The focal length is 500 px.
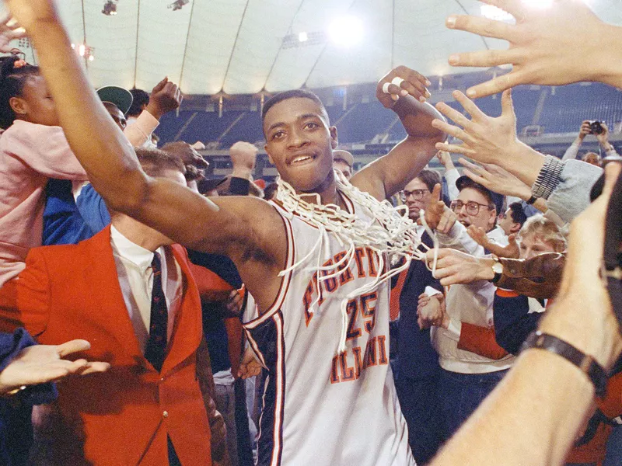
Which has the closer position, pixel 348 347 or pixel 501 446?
pixel 501 446

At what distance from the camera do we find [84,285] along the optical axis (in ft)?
6.70

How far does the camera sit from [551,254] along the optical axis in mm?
2184

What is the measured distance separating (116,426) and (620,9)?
59.2 ft

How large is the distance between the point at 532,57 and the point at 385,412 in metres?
1.54

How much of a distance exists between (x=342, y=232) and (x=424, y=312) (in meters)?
1.41

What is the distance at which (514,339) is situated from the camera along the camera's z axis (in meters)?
2.80

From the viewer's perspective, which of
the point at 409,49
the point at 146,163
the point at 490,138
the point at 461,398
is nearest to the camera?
the point at 490,138

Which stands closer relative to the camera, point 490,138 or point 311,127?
point 490,138

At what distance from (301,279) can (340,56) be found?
17465mm

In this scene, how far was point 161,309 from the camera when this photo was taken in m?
2.25

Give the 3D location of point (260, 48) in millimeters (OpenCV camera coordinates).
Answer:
(-1727, -6261, 16953)

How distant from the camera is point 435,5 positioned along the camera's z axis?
16.1m

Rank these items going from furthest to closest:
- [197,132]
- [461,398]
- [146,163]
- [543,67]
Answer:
[197,132], [461,398], [146,163], [543,67]

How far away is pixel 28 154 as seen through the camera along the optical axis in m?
2.34

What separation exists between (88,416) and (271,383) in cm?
75

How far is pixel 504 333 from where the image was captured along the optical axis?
283cm

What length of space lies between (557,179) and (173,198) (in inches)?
59.7

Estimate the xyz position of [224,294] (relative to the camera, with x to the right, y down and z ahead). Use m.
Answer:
(-0.52, 0.37, 3.01)

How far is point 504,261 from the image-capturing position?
7.39 feet

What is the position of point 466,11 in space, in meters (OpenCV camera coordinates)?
(5.00, -7.12, 16.03)

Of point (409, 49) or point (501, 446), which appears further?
point (409, 49)

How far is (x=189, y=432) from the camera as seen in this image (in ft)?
7.16
